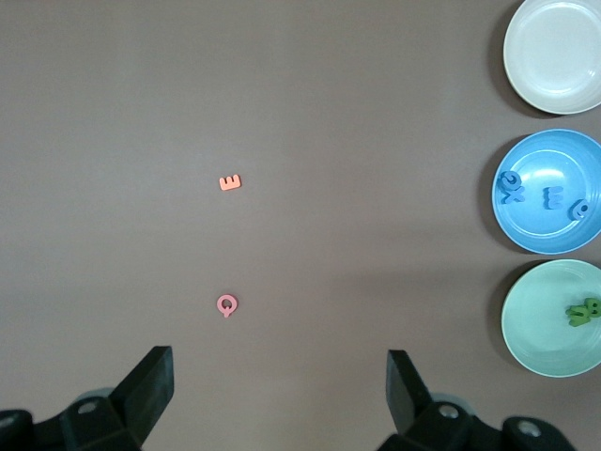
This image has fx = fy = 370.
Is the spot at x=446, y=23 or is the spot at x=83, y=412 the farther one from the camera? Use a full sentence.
Of the spot at x=446, y=23 and the spot at x=83, y=412, the one with the larger depth is the spot at x=446, y=23.

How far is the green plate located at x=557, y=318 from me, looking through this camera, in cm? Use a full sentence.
Looking through the camera, the green plate located at x=557, y=318 is about 61.2 cm away.

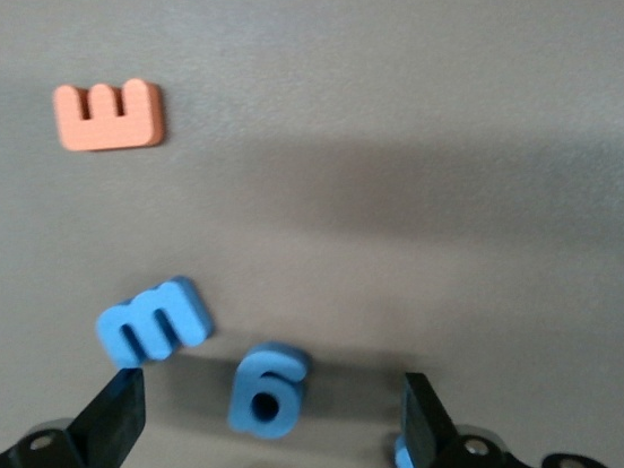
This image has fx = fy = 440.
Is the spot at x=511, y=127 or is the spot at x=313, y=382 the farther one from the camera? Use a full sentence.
Of the spot at x=511, y=127 and the spot at x=313, y=382, the one with the larger depth is the spot at x=313, y=382.

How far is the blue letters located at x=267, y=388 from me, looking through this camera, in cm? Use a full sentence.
Looking through the camera, the blue letters located at x=267, y=388 is about 14.9 cm away.

